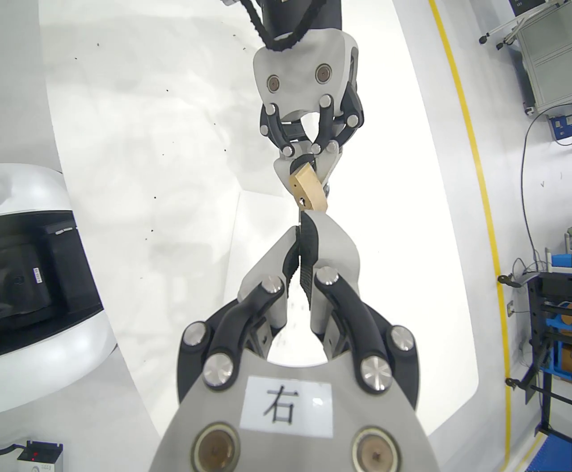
In this image, which is closer: pixel [293, 158] or pixel [94, 292]? Reply in plain English.
It's pixel [293, 158].
In this image, which is closer: pixel [352, 225] or pixel [196, 176]? Reply in plain English.
It's pixel [196, 176].
Report the depth value at pixel [89, 259]. Reply in plain English.
Pixel [89, 259] sits about 23.9 centimetres away.
From where this photo was taken, how far away is pixel [199, 136]? Reply in plain English.
Around 28.2 centimetres.
Based on this photo, what's the distance between pixel [94, 292] and pixel [196, 176]? Reply in plain English.
That's roughly 68.0 centimetres.
How far into the scene is pixel [234, 143], counting from the camera? Reply in plain English.
It's roughly 29.6 centimetres from the lens.
